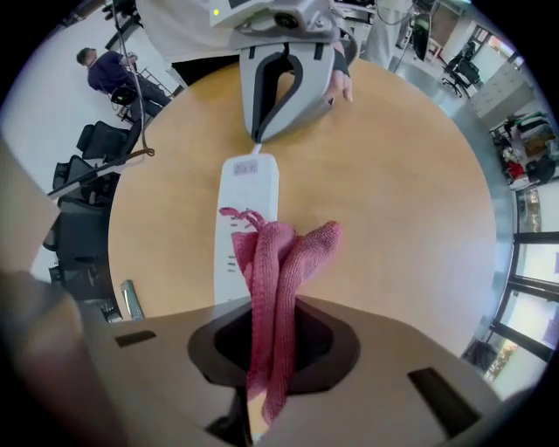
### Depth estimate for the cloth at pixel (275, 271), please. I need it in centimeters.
That's 9.3 cm.

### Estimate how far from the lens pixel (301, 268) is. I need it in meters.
0.097 m from the camera.

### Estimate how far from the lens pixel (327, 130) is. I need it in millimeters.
Roughly 129 mm.

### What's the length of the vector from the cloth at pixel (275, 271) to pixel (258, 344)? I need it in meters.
It's about 0.051 m.

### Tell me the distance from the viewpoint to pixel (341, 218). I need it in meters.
I'd estimate 0.127 m.

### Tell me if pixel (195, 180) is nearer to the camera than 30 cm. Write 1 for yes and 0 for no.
1

